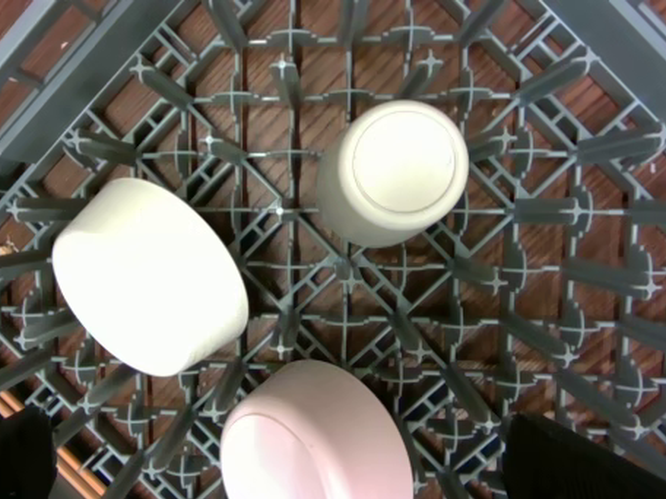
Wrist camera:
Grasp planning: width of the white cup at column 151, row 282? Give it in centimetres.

My estimate is 10.2 cm.

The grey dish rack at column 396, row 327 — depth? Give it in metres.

0.316 m from the camera.

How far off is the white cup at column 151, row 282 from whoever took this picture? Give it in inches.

Depth: 9.2 in.

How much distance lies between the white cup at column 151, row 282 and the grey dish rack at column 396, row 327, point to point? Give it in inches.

Somewhere around 6.6 in.

